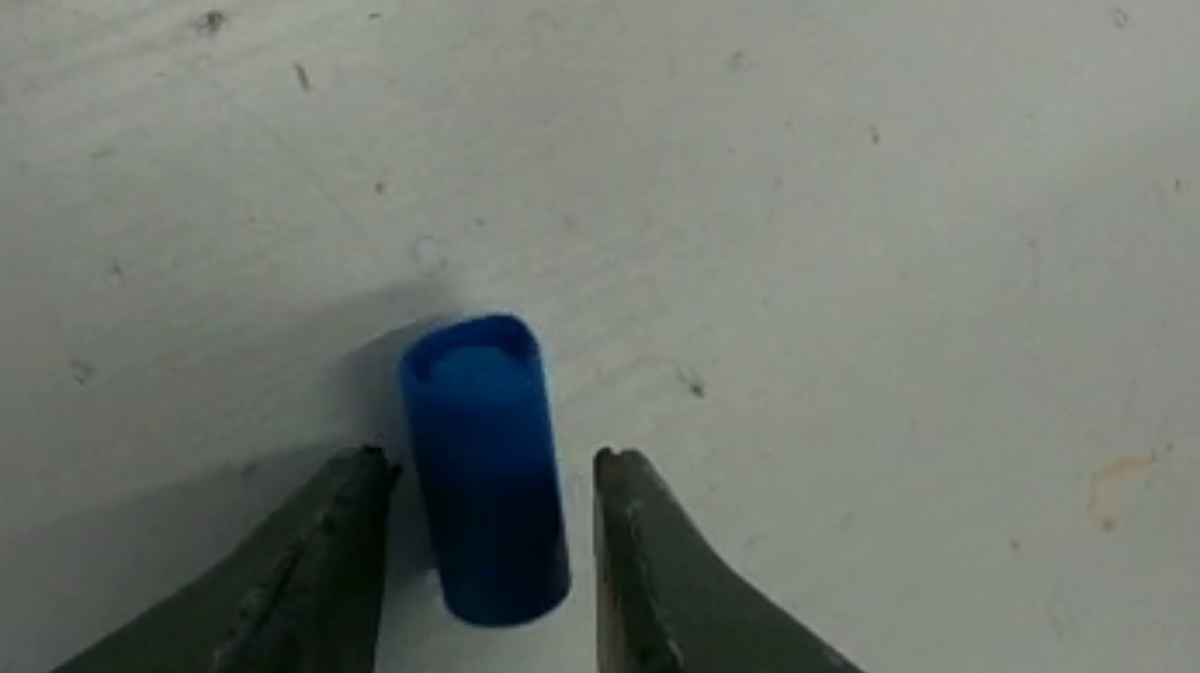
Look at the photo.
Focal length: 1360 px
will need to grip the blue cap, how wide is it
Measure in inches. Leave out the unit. 0.6
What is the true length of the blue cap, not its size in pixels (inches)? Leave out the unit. 1.3
